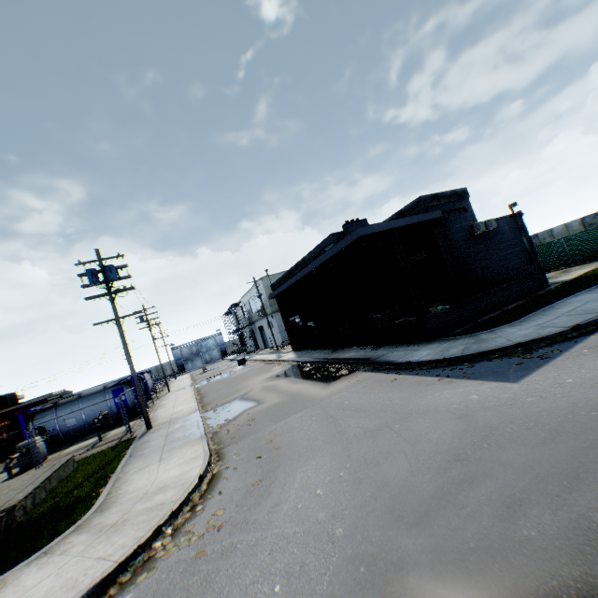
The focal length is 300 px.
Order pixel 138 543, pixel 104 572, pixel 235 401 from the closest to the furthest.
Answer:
1. pixel 104 572
2. pixel 138 543
3. pixel 235 401

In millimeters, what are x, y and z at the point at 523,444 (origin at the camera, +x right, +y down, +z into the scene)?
(3632, 2348, 4832)

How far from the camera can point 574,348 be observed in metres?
7.90

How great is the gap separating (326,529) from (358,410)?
4499 millimetres

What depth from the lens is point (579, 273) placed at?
18438 mm

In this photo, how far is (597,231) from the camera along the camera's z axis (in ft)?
69.4

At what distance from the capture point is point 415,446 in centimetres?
585

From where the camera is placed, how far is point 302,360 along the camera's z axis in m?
21.8

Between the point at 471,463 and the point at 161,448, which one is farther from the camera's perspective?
the point at 161,448

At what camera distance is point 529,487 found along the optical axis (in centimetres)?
395

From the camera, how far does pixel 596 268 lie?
59.7 ft

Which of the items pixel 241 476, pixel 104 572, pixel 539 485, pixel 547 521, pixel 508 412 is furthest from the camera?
pixel 241 476

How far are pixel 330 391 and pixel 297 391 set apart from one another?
220 centimetres

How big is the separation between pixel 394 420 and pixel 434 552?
3.85 metres

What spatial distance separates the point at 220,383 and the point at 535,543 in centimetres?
2512

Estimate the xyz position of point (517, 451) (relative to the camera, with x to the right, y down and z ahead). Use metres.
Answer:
(3.43, 2.40, 4.71)

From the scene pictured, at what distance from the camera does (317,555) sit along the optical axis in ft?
13.2

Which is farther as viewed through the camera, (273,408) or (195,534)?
(273,408)

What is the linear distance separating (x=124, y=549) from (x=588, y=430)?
800 centimetres

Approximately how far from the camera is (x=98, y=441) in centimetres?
1695

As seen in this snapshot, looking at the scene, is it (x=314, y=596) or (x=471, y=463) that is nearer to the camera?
(x=314, y=596)

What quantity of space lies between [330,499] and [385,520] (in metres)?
1.16

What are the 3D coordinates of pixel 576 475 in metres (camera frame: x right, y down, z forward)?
(3.60, 2.29, 3.89)
